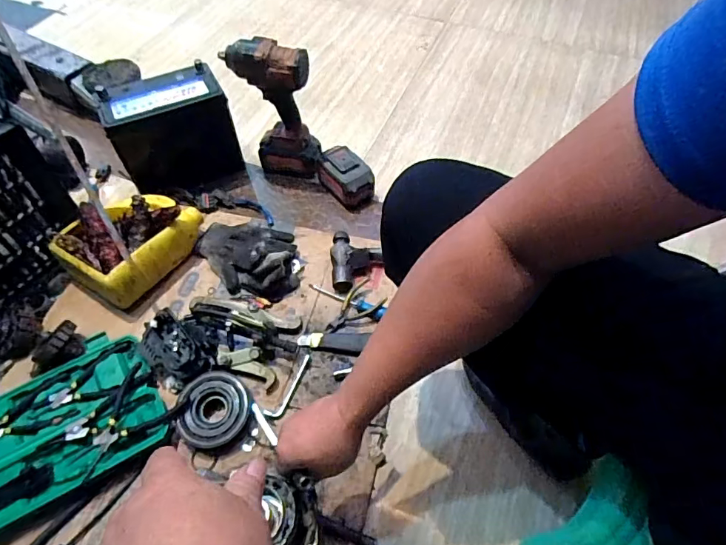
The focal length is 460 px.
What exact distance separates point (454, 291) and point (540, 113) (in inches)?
40.48

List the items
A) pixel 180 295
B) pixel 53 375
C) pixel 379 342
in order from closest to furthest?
pixel 379 342, pixel 53 375, pixel 180 295

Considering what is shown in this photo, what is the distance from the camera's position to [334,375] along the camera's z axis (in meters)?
0.75

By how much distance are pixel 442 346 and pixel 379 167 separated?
75.6 centimetres

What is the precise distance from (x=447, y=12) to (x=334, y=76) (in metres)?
0.57

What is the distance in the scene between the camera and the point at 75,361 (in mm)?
750

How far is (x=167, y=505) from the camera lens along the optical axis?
0.657ft

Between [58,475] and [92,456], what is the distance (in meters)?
0.05

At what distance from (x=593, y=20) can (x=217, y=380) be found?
1753mm

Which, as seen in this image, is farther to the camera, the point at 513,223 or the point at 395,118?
the point at 395,118

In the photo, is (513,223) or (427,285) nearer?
(513,223)

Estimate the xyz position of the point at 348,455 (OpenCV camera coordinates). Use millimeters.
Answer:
(-14, 181, 451)

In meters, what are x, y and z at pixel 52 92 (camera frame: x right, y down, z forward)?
(-0.774, -0.448, 1.143)

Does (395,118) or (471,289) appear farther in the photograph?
(395,118)

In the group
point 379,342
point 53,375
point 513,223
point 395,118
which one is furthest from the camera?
point 395,118

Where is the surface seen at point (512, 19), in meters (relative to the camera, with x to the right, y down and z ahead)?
(0.526, -0.890, 1.612)

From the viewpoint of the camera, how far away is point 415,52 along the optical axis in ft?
4.63

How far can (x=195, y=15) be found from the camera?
1520 millimetres

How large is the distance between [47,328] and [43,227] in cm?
19.4

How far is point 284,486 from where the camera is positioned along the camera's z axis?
0.50 meters

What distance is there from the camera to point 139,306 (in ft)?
2.75

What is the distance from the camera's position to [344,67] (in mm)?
1344

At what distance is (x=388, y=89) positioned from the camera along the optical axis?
1.28 m
